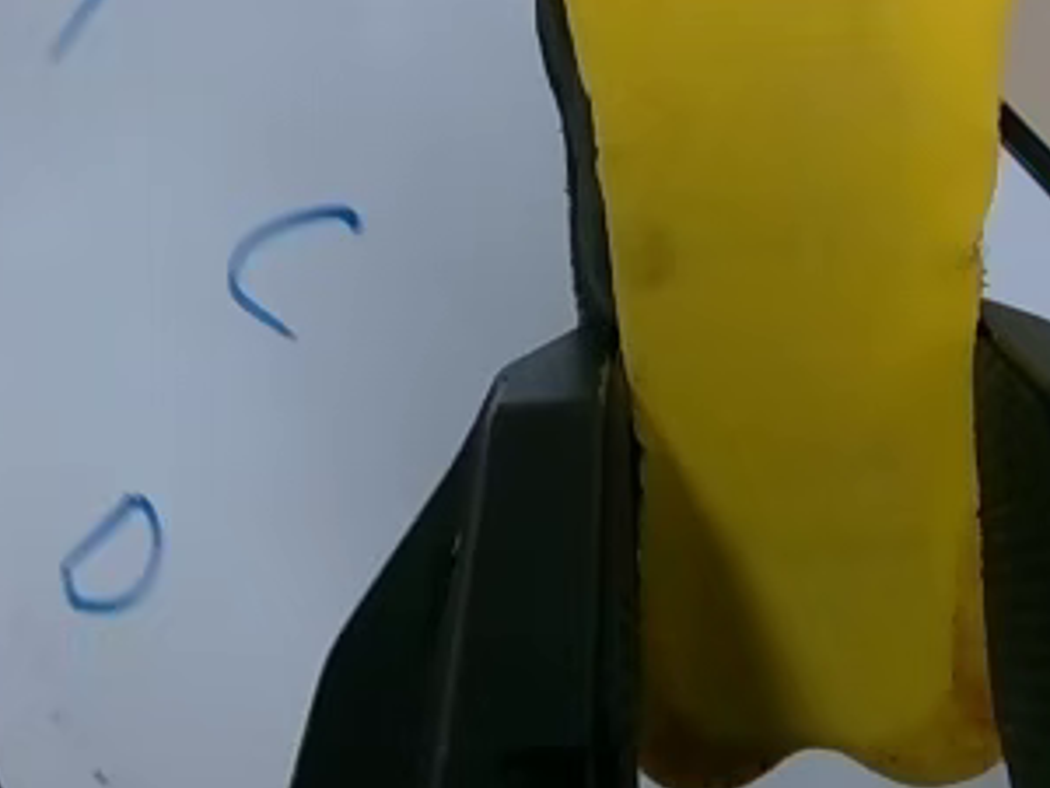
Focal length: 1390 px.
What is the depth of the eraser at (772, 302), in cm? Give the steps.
True size ~ 2.6 cm
Edge pixels: (586, 302), (981, 302)
Size in the image = 981 - 586 = 395 px
Distance = focal length * true size / size in the image = 1390 * 2.6 / 395 = 9.1 cm
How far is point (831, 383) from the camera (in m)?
0.089
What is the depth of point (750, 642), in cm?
8.9
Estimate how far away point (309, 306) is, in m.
0.235
